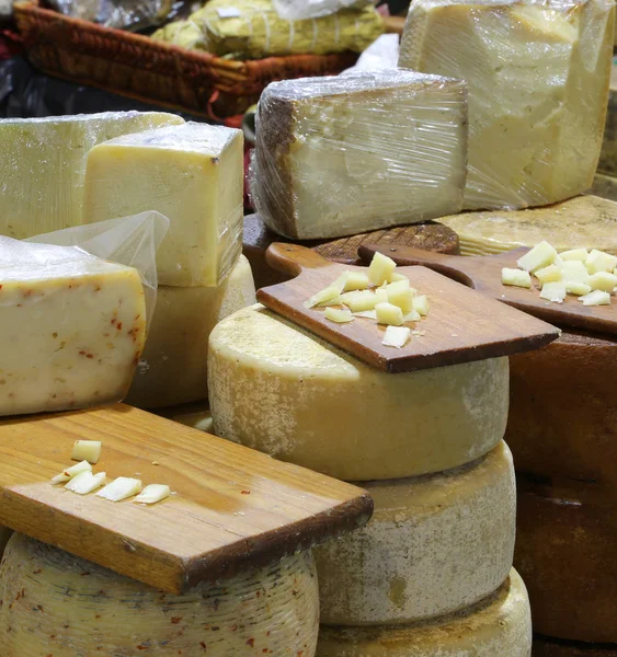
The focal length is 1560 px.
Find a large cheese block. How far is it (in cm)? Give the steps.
Position in the image: (346, 404)
Edge pixels: (208, 376), (502, 433)
Span in pixels = √((502 - 208)² + (433 - 376)²) = 299 px
Physical span ≈ 27.0 cm
Distance from the camera = focal length · physical span / span in pixels = 1560 · 27.0 / 299 = 140.9 cm
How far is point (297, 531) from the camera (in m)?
1.248
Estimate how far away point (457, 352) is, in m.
1.376
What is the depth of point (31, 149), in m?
1.641
